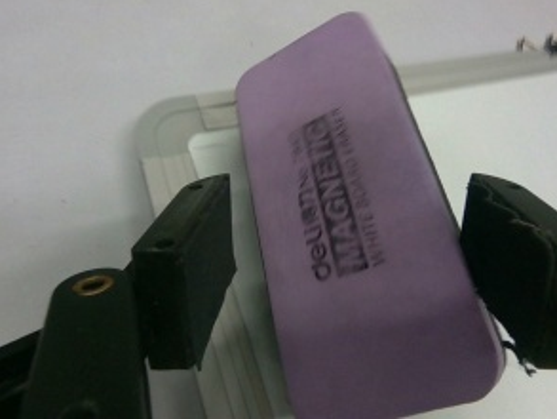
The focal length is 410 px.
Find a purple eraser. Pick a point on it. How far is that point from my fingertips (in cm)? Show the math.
Where the fingertips would meet: pixel (345, 218), depth ≈ 11.4 cm
Purple eraser: pixel (386, 336), depth ≈ 8.5 cm
Ahead = object depth − fingertip depth = 8.5 − 11.4 = -2.9 cm
Right of the fingertips ≈ 0.6 cm
Down from the fingertips ≈ 2.3 cm
Straight-line distance = √(ahead² + right² + down²) = √((-2.9)² + 0.6² + 2.3²) = 3.7 cm
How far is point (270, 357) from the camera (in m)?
0.122
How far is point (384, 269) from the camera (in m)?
0.090
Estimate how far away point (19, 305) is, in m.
0.123
